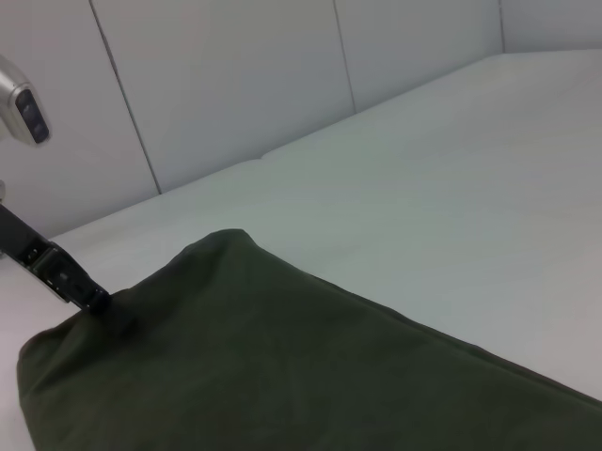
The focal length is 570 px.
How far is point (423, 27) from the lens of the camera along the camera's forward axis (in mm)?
1054

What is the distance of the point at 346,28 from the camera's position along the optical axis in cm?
96.9

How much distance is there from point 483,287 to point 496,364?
0.09m

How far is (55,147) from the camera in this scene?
2.535 ft

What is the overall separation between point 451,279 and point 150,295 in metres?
0.26

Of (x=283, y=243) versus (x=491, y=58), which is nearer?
(x=283, y=243)

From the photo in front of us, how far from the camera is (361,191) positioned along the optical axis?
0.65 meters

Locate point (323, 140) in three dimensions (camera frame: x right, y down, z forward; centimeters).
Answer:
(2.7, -13.9, 90.3)

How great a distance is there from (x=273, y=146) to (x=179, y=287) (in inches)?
18.52

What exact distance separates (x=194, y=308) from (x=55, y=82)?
43.8 cm

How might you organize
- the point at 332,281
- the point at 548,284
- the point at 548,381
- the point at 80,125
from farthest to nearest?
the point at 80,125 > the point at 332,281 > the point at 548,284 > the point at 548,381

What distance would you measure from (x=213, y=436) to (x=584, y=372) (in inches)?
8.32

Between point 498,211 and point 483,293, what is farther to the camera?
point 498,211

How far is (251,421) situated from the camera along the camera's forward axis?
0.34 meters

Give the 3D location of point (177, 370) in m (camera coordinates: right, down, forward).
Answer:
(-0.092, 0.103, 0.410)

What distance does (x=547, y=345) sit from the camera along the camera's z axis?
13.32 inches

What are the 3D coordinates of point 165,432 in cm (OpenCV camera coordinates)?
(-8.6, 12.5, 35.1)

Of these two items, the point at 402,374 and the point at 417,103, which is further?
the point at 417,103

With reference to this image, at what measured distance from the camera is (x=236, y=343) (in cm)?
42.4

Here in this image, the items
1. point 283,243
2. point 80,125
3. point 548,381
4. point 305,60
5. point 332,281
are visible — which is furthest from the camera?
point 305,60

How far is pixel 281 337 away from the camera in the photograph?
1.363ft

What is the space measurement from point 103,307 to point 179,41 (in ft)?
1.54

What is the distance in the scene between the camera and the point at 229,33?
0.86m
